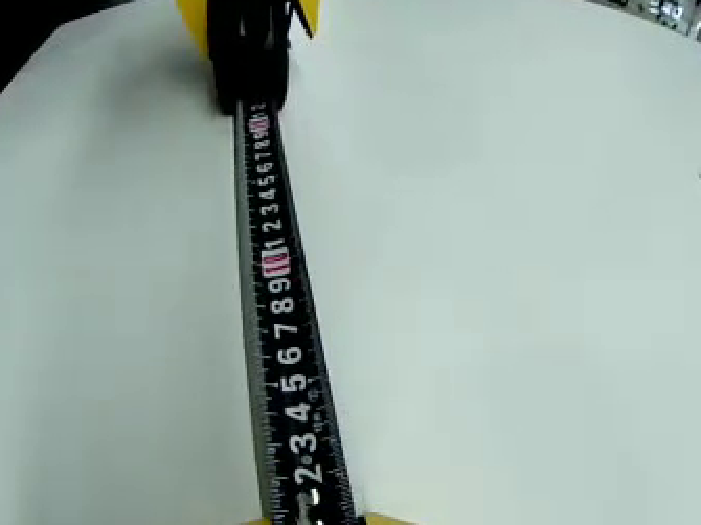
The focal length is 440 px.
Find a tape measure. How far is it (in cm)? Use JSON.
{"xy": [300, 454], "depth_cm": 12.5}
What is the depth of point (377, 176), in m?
0.215
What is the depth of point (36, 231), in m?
0.199
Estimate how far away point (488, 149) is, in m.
0.232
